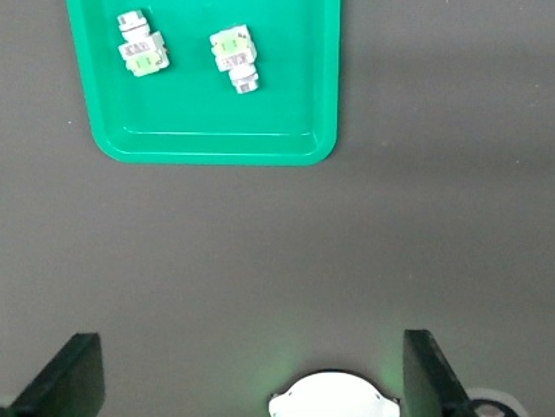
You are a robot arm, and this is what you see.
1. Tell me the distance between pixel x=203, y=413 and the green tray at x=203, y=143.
about 45.6 cm
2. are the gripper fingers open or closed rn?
Open
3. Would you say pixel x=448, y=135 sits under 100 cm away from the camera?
yes
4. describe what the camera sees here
A green tray holding two small white parts with light green patches sits on a grey surface, with dark gripper fingers and a white rounded object at the bottom edge.
